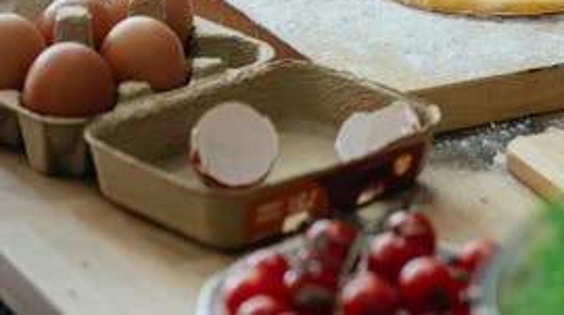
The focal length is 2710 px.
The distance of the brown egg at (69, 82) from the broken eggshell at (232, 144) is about 0.10 m.
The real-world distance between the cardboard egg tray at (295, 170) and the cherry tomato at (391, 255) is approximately 0.15 m.
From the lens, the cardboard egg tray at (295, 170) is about 1.32 m away.
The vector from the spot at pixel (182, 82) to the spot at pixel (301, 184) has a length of 0.13 m.
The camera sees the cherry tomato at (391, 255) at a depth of 1.17 m.
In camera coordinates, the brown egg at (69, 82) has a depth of 1.31 m.
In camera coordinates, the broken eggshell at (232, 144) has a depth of 1.27 m.
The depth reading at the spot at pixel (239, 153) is 1.26 m.
